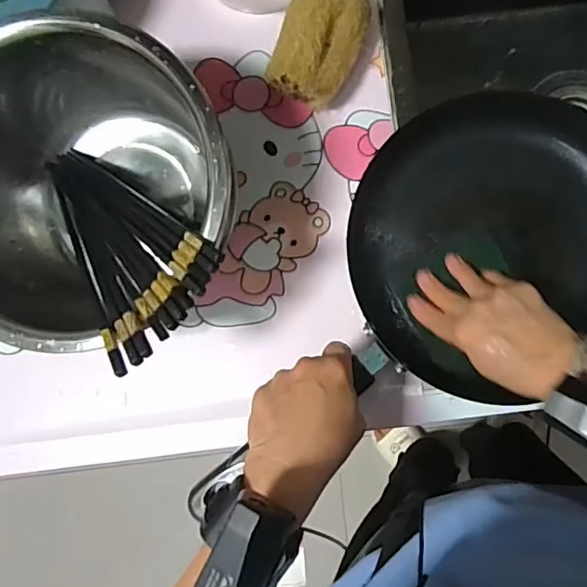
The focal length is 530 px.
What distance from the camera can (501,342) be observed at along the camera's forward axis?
0.356 meters

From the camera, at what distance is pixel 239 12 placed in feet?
1.741

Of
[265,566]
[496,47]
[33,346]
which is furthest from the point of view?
[496,47]

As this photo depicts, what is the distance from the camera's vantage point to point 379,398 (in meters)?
0.448

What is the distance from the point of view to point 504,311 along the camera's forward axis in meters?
0.361

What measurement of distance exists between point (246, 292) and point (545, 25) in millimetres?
540

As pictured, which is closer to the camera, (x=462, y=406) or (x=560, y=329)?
(x=560, y=329)

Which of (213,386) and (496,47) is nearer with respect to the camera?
(213,386)

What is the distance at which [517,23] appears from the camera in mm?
649

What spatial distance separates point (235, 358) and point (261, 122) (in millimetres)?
215

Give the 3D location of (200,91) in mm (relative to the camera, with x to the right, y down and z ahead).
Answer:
(-59, -140, 378)

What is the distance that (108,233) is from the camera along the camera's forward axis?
1.406ft

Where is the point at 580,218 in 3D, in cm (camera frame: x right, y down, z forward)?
(24.5, -6.4, 41.0)

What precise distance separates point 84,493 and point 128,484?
10.9 cm

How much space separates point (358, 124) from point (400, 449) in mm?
826

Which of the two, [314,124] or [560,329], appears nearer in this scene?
[560,329]

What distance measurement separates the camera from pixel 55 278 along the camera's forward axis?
1.583 feet

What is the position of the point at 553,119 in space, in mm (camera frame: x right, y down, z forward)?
(217, -146, 404)

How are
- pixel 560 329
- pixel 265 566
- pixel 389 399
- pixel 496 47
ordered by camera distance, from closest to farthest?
pixel 265 566, pixel 560 329, pixel 389 399, pixel 496 47

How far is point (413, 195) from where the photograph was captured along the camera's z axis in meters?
0.443

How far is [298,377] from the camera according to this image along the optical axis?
37.3 centimetres

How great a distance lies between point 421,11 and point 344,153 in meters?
0.347
